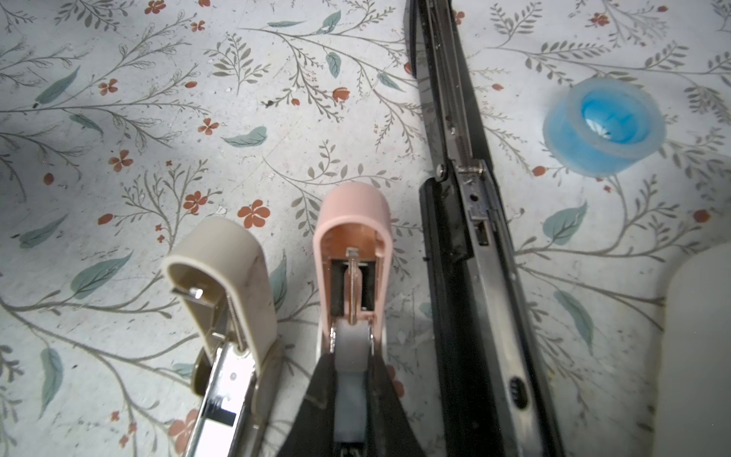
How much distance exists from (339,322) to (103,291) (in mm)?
129

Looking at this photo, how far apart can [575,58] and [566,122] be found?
7.8 cm

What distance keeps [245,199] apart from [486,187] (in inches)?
4.97

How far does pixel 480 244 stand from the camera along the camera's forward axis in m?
0.107

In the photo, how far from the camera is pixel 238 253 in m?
0.069

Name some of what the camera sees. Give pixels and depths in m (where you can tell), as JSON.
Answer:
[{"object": "desk", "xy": [118, 118], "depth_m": 0.169}, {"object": "open pink stapler", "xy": [352, 206]}]

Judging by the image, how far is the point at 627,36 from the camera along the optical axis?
184 mm

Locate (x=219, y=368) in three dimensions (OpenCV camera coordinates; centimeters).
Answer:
(-5.1, 5.3, 10.0)

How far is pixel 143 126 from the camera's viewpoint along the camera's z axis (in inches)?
6.55

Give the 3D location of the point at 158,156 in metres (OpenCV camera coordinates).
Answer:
(-0.119, -0.038, 0.158)

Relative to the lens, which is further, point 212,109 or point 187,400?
point 212,109

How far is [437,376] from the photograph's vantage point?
11.6 centimetres

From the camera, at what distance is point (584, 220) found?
13.9 cm

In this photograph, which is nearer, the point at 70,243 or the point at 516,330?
the point at 516,330

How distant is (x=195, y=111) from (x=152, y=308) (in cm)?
11.7

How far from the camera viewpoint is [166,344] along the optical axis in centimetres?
12.3

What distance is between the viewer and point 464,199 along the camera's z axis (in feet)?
0.366
